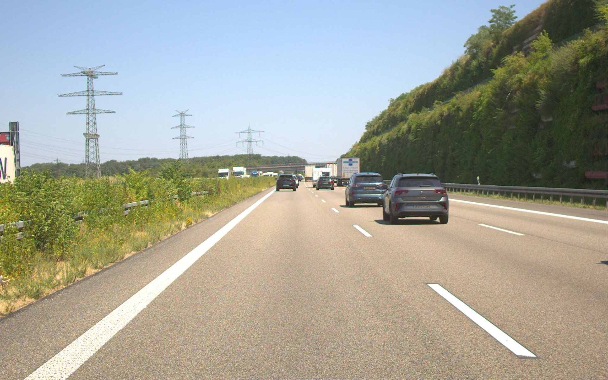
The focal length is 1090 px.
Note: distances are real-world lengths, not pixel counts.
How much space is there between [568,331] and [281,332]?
2.76 m

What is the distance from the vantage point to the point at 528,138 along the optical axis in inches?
3035

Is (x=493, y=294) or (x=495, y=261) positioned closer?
(x=493, y=294)

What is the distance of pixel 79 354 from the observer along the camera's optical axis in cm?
914

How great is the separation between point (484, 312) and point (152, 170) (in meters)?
23.5

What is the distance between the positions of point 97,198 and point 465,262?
9236 millimetres

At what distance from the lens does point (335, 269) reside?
17454mm

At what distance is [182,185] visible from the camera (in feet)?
131

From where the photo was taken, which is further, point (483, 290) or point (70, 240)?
point (70, 240)

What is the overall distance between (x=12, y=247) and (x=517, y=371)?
8024 mm

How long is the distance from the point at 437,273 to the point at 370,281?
5.40 feet

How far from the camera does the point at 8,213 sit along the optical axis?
15.8 meters

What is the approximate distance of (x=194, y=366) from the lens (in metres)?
8.61

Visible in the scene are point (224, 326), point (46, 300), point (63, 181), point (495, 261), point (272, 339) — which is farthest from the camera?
point (63, 181)

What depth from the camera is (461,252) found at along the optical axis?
2064 centimetres

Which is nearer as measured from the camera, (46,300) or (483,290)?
(46,300)

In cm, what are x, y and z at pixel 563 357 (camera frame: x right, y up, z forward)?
(217, -142, 901)

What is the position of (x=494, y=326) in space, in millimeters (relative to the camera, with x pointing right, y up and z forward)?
(1932, -1397, 10877)

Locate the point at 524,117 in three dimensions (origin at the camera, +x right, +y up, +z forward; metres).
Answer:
(16.12, 4.98, 78.70)

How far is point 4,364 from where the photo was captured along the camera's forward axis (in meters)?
8.61

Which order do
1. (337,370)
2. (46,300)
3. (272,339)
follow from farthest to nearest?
(46,300)
(272,339)
(337,370)

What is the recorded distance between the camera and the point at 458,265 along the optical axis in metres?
18.0

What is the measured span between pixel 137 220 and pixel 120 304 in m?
14.8
